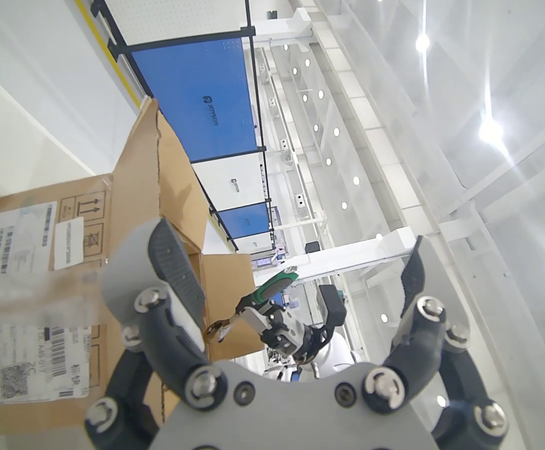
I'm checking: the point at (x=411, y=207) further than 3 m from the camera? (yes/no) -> Yes
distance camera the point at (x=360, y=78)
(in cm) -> 622.5 cm
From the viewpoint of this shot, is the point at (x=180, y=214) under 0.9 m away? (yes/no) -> Yes
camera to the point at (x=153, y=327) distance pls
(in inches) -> 3.0 in
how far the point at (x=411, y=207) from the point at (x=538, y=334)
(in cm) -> 312.5 cm
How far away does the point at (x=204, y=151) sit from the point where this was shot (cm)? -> 302.6 cm
